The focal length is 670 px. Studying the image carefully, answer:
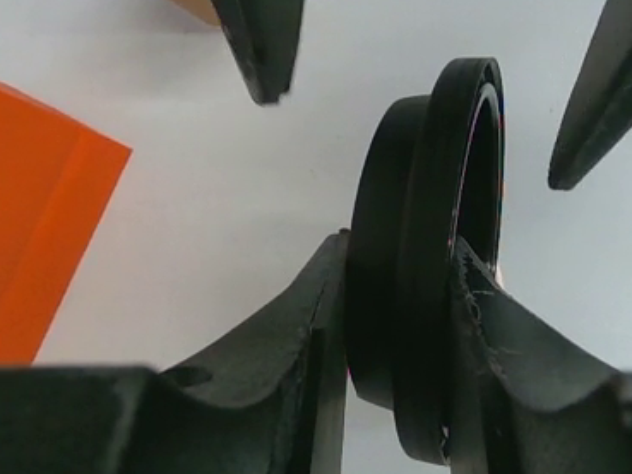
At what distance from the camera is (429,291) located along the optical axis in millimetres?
120

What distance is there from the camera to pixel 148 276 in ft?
1.503

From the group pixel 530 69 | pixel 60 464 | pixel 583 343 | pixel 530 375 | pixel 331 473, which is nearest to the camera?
pixel 60 464

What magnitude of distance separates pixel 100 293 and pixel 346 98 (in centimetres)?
20.7

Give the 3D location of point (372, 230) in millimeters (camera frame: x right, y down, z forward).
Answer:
(11, -1, 129)

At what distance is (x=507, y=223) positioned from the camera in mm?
391

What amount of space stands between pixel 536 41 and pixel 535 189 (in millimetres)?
96

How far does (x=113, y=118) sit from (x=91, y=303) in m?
0.127

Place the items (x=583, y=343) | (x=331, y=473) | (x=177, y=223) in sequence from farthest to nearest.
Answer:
(x=177, y=223)
(x=583, y=343)
(x=331, y=473)

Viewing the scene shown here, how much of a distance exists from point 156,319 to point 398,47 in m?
0.235

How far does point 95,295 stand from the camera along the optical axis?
468 mm

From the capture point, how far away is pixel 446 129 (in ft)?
0.416

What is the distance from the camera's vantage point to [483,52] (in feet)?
1.346

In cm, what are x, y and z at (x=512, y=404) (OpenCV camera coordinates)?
(1.8, 1.5, 6.0)

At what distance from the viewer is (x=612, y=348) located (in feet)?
1.199

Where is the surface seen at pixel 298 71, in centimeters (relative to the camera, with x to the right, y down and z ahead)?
(-1.1, -11.2, 44.7)

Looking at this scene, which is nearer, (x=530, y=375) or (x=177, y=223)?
(x=530, y=375)

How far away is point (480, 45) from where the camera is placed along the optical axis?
1.350 feet

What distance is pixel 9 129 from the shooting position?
37.4 centimetres

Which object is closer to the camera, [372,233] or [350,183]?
[372,233]

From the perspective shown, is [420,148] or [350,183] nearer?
[420,148]

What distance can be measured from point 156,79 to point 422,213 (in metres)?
0.394

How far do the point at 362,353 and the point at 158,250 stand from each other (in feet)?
1.129
